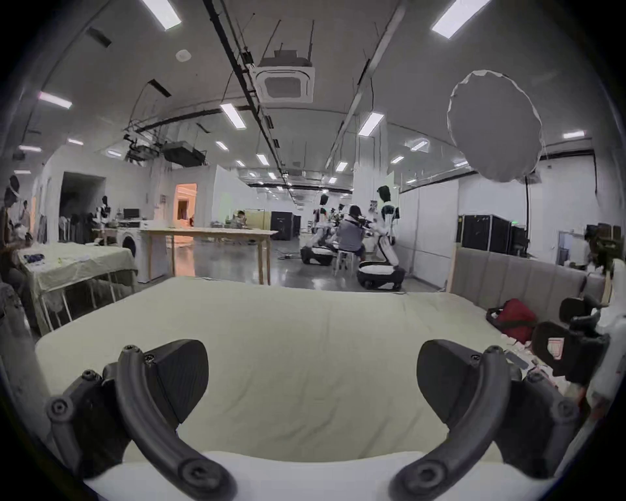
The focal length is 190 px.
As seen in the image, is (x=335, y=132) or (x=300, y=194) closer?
(x=335, y=132)

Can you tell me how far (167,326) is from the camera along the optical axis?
523 millimetres

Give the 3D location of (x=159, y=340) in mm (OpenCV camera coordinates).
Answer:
(-511, 298, 431)

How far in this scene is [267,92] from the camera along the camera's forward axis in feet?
8.037

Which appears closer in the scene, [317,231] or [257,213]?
[317,231]

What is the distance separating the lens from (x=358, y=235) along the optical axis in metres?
3.108

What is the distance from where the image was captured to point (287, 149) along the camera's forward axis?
26.479ft

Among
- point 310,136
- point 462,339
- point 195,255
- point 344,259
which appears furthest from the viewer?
point 310,136

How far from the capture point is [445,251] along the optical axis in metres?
2.461

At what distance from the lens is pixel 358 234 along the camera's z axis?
309.7 centimetres

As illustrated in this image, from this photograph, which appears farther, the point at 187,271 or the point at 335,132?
the point at 335,132

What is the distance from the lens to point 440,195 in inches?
100.22

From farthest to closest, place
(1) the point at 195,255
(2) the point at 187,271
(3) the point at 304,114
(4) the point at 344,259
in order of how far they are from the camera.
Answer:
(3) the point at 304,114, (1) the point at 195,255, (4) the point at 344,259, (2) the point at 187,271

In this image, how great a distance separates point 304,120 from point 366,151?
2.693 metres

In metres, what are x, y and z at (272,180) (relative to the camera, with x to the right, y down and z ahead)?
(-1.911, -3.326, 8.219)

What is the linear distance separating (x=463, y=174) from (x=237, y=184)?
396.31 inches

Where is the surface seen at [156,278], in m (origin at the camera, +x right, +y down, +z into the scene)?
(-2.261, 0.398, 2.023)

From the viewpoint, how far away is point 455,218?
223.7cm

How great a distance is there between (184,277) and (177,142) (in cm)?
623.8

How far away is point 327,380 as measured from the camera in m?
0.407

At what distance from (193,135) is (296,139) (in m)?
4.472

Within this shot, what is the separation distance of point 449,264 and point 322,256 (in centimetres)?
246.3

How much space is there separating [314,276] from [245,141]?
7.021m
